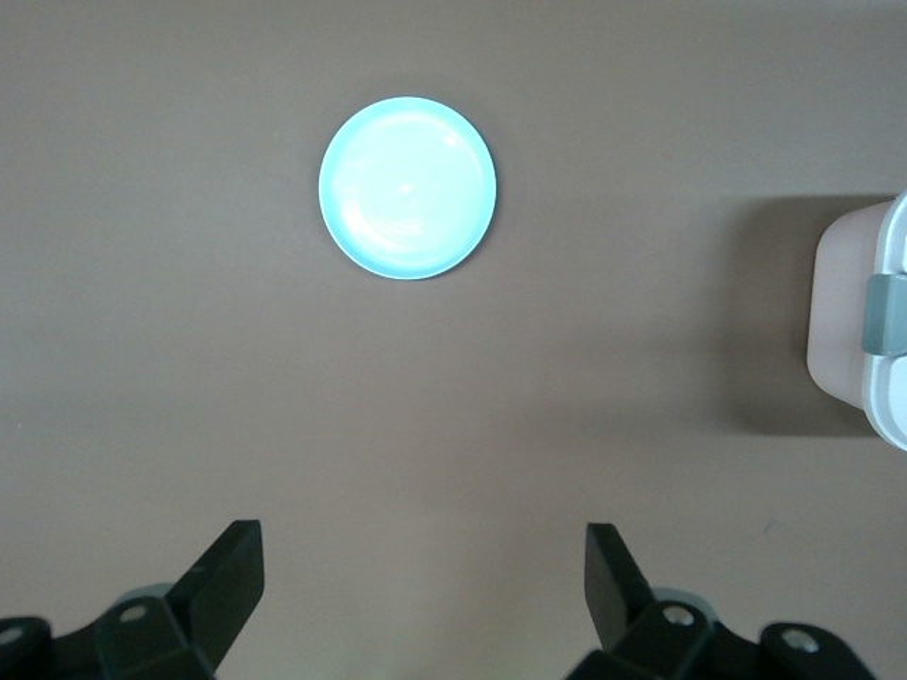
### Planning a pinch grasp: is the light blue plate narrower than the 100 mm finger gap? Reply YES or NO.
NO

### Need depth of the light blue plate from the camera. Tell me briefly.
Maybe 580 mm.

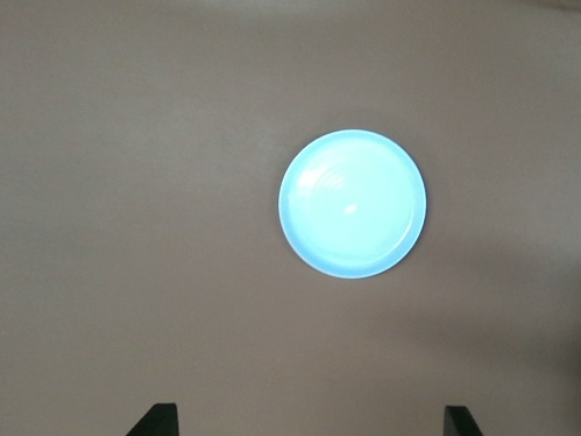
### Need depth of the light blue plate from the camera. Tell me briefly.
Maybe 579 mm.

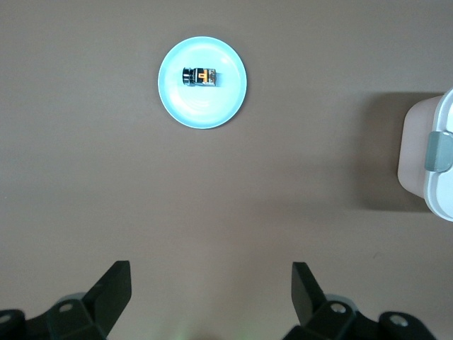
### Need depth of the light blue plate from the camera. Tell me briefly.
Maybe 588 mm.

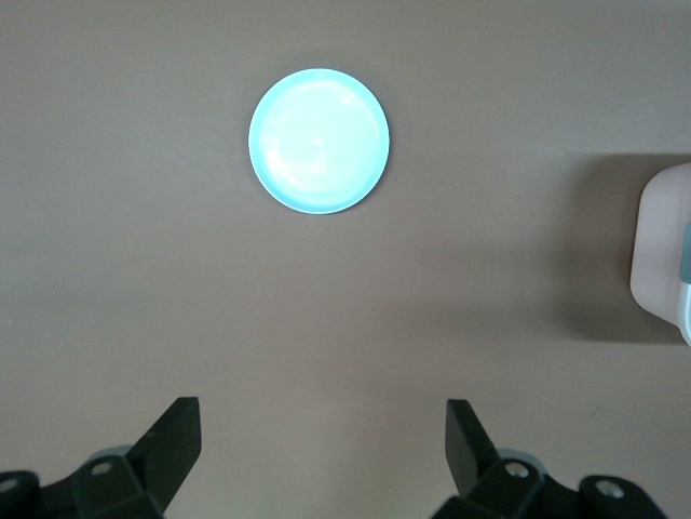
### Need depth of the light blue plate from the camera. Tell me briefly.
Maybe 555 mm.

